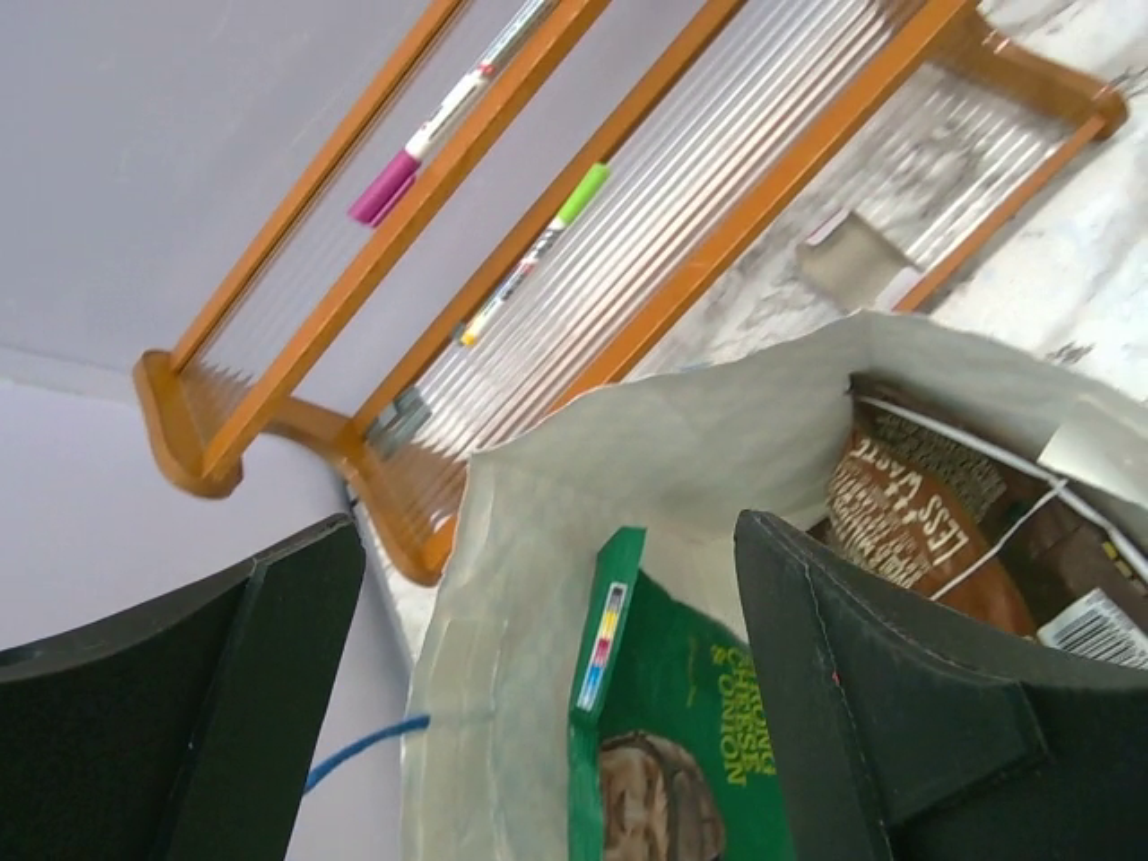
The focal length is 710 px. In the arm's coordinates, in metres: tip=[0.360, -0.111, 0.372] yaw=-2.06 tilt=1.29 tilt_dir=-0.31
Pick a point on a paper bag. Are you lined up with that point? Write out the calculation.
Paper bag: pixel (668, 456)
Where the gripper would land, going straight down: (871, 639)
Gap right in the picture ≈ -0.041 m
Gap up in the picture ≈ 0.070 m
Picture right, in the arm's axes = (cos(yaw), sin(yaw)) = (cos(-2.06), sin(-2.06)) = (-0.470, -0.883)
Picture up, in the arm's axes = (-sin(yaw), cos(yaw)) = (0.883, -0.470)
Move = gap right * picture right + gap up * picture up = -0.041 * (-0.470, -0.883) + 0.070 * (0.883, -0.470) = (0.081, 0.003) m
Goal = tip + move = (0.360, -0.111) + (0.081, 0.003) = (0.441, -0.108) m
Length of the move = sqrt(0.081^2 + 0.003^2) = 0.081 m
Lined up (within 0.02 m)? 0.081 >= 0.02, so no
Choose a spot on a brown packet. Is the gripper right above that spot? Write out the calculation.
Brown packet: pixel (922, 503)
Where the gripper would land, going straight down: (871, 639)
Gap right in the picture ≈ 0.055 m
Gap up in the picture ≈ 0.045 m
Picture right, in the arm's axes = (cos(yaw), sin(yaw)) = (cos(-2.06), sin(-2.06)) = (-0.470, -0.883)
Picture up, in the arm's axes = (-sin(yaw), cos(yaw)) = (0.883, -0.470)
Move = gap right * picture right + gap up * picture up = 0.055 * (-0.470, -0.883) + 0.045 * (0.883, -0.470) = (0.014, -0.070) m
Goal = tip + move = (0.360, -0.111) + (0.014, -0.070) = (0.374, -0.181) m
Length of the move = sqrt(0.014^2 + (-0.070)^2) = 0.071 m
Lined up (within 0.02 m)? 0.071 >= 0.02, so no
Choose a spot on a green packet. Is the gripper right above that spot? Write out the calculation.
Green packet: pixel (671, 752)
Where the gripper would land, going straight down: (871, 639)
Gap right in the picture ≈ -0.074 m
Gap up in the picture ≈ -0.057 m
Picture right, in the arm's axes = (cos(yaw), sin(yaw)) = (cos(-2.06), sin(-2.06)) = (-0.470, -0.883)
Picture up, in the arm's axes = (-sin(yaw), cos(yaw)) = (0.883, -0.470)
Move = gap right * picture right + gap up * picture up = -0.074 * (-0.470, -0.883) + (-0.057) * (0.883, -0.470) = (-0.016, 0.092) m
Goal = tip + move = (0.360, -0.111) + (-0.016, 0.092) = (0.344, -0.019) m
Length of the move = sqrt((-0.016)^2 + 0.092^2) = 0.093 m
Lined up (within 0.02 m)? 0.093 >= 0.02, so no
